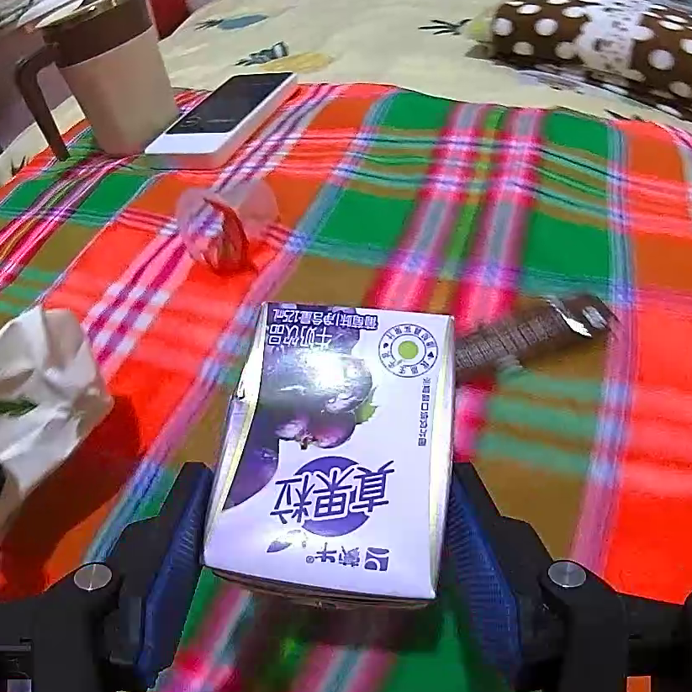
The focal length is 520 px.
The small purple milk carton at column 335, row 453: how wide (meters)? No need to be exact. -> approx. 0.05 m
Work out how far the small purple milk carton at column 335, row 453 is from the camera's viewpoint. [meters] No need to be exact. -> approx. 0.11 m
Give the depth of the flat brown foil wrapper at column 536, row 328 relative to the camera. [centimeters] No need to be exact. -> approx. 20 cm
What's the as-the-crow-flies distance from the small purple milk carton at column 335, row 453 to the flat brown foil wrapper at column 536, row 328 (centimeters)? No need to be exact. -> approx. 13 cm
